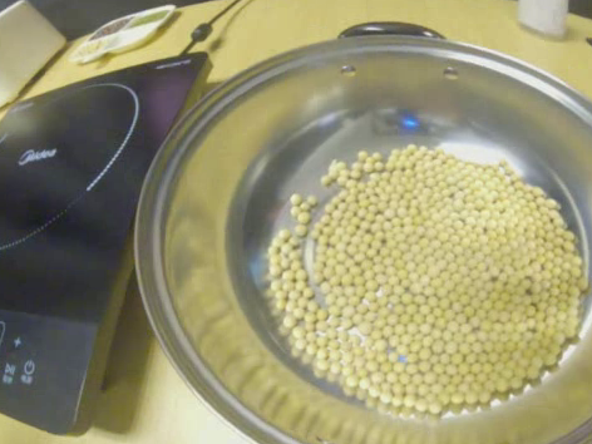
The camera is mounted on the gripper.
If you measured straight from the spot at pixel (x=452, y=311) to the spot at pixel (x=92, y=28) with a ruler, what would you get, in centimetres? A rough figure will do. around 74 centimetres
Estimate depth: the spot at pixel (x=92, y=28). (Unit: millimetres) around 587 millimetres
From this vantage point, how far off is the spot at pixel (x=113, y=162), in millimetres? around 255 millimetres
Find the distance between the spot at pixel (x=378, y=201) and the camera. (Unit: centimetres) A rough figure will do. around 24 centimetres
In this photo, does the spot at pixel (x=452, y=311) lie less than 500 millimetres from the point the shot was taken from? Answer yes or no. yes
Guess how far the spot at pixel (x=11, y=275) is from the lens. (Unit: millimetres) around 213 millimetres
